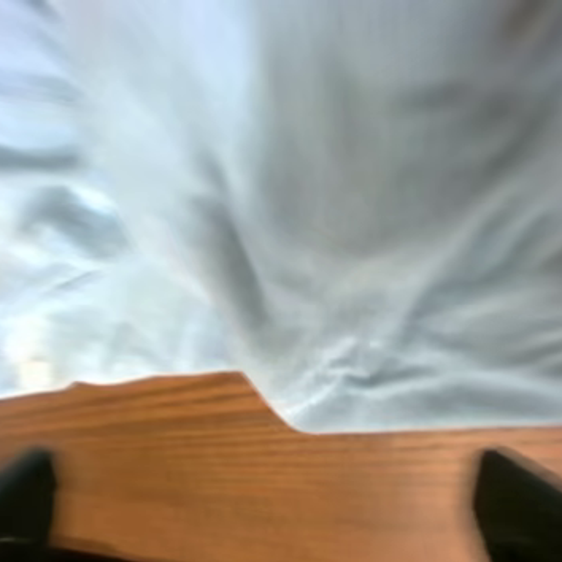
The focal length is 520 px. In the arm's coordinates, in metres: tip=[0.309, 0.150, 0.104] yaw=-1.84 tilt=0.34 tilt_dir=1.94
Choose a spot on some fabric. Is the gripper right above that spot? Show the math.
Fabric: pixel (277, 189)
Spot straight below the gripper: (354, 198)
Offset right in the picture ≈ -0.029 m
Offset up in the picture ≈ -0.001 m
Picture right, in the arm's axes = (cos(yaw), sin(yaw)) = (cos(-1.84), sin(-1.84)) = (-0.266, -0.964)
Picture up, in the arm's axes = (-sin(yaw), cos(yaw)) = (0.964, -0.266)
Move = offset right × picture right + offset up × picture up = -0.029 × (-0.266, -0.964) + (-0.001) × (0.964, -0.266) = (0.007, 0.028) m
New position = tip + move = (0.309, 0.150) + (0.007, 0.028) = (0.316, 0.178) m
Distance to move = √(0.007² + 0.028²) = 0.029 m
Lined up (within 0.02 m)? 0.029 ≥ 0.02, so no
